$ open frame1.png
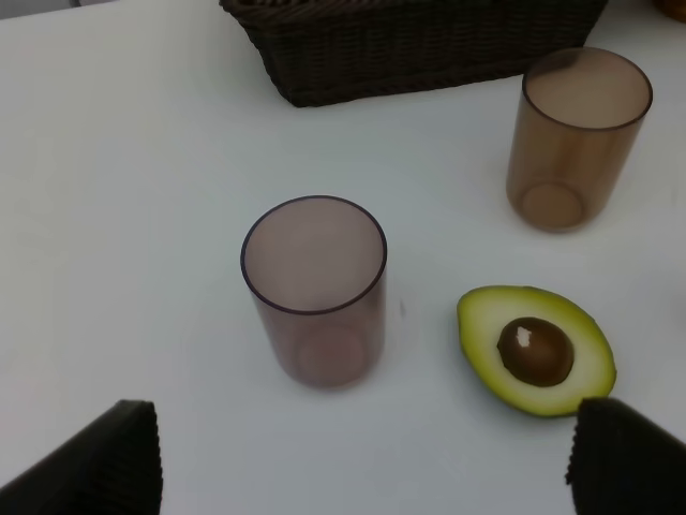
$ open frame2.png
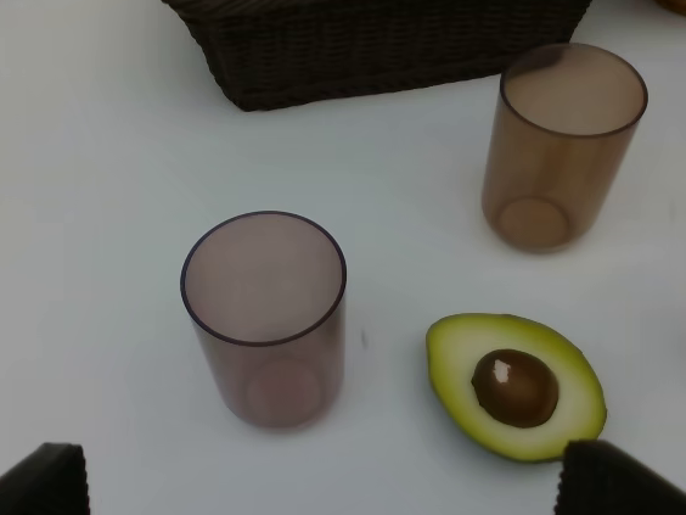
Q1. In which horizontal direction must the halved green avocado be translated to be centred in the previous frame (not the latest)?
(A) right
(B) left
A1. (B)

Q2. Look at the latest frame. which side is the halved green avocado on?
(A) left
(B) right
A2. (B)

